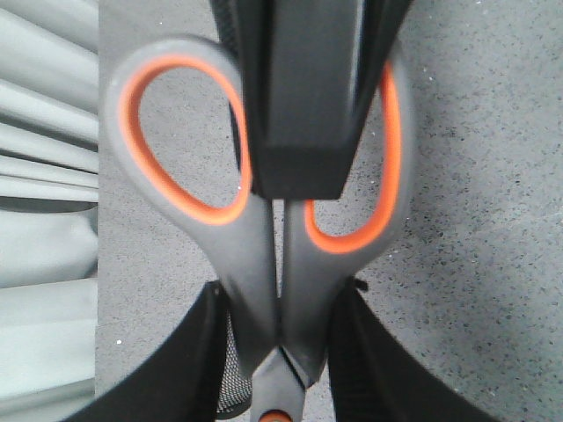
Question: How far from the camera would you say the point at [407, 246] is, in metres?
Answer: 0.356 m

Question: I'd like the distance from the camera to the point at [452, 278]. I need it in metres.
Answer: 0.331 m

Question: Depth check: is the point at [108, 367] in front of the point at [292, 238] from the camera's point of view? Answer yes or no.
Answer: no

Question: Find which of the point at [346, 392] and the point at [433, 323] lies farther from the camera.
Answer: the point at [433, 323]

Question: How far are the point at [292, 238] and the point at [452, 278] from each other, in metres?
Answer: 0.266 m

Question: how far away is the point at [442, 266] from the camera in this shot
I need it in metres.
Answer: 0.338 m

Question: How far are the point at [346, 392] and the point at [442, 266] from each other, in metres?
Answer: 0.271 m

